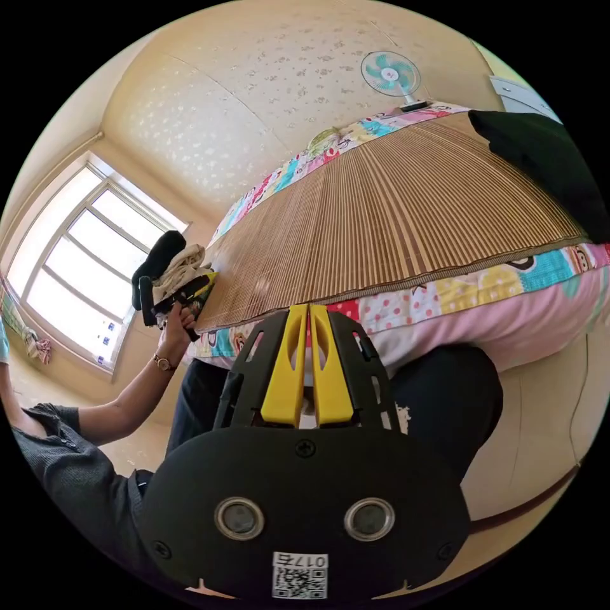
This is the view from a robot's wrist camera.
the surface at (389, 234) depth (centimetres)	26.9
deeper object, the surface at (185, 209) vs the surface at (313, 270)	surface at (185, 209)
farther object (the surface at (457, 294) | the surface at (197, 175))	surface at (197, 175)
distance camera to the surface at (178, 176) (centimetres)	131.2
